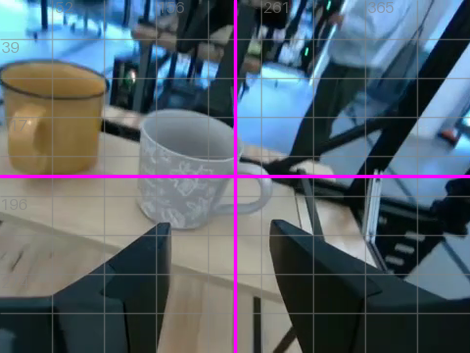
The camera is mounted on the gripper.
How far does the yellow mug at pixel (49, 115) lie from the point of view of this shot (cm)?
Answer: It's roughly 30.0 cm from the lens.
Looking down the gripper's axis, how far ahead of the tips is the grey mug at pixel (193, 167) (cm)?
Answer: About 16.4 cm along the axis.
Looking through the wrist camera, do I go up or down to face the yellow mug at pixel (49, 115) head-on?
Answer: Move the hand up.
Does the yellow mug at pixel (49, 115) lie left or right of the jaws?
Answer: That's left.
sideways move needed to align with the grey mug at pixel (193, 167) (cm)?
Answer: That's 0.8 cm left.
